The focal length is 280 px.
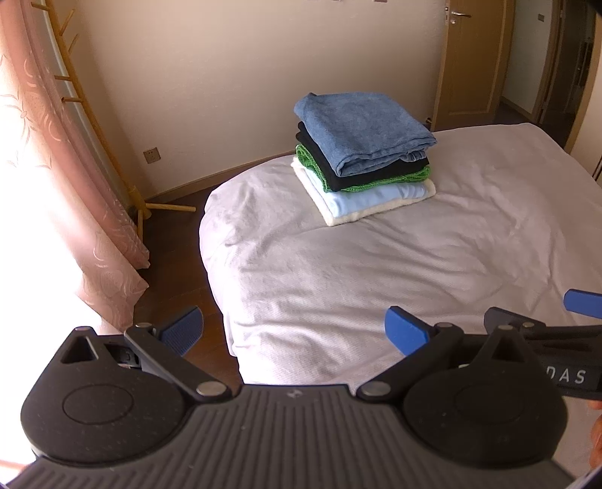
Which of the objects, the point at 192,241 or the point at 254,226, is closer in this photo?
the point at 254,226

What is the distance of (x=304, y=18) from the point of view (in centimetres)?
105.9

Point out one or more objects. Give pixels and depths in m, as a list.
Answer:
- bed (433, 263): 0.539 m

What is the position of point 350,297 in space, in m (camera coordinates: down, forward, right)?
(0.099, 0.486, 0.096)

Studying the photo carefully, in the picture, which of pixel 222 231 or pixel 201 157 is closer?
pixel 222 231

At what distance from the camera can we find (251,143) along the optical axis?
60.63 inches

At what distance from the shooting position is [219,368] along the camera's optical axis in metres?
0.91

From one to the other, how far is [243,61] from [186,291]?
1.12 meters

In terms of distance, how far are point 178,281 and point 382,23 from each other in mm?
1716

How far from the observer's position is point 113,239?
95.0 cm

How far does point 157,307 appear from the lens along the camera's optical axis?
1.08m

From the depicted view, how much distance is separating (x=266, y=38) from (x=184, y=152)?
0.75 meters

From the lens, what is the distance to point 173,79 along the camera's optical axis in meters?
1.09

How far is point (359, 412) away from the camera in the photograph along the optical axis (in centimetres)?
5.3

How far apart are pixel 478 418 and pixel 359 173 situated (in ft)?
1.68

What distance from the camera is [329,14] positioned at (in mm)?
1066

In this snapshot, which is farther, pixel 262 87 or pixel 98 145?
pixel 262 87

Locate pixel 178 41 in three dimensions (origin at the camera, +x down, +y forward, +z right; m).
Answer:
(-0.914, 0.953, -0.536)
